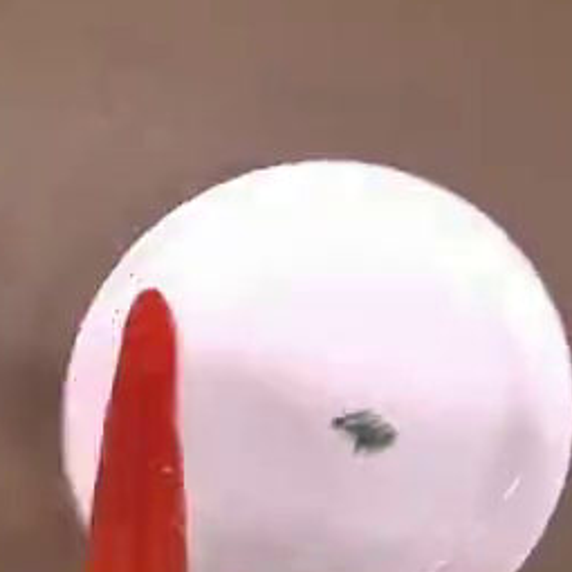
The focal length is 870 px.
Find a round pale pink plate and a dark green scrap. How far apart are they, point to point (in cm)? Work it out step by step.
Round pale pink plate: pixel (297, 548), depth ≈ 32.7 cm
Dark green scrap: pixel (368, 431), depth ≈ 32.7 cm
Gap in the image plane ≈ 5.2 cm
Depth gap = 32.7 - 32.7 = 0.0 cm
Distance = sqrt(gap in the image plane^2 + depth gap^2) = sqrt(5.2^2 + 0.0^2) = 5.2 cm
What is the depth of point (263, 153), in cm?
32.2
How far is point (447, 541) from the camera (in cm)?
33.0
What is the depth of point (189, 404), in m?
0.321
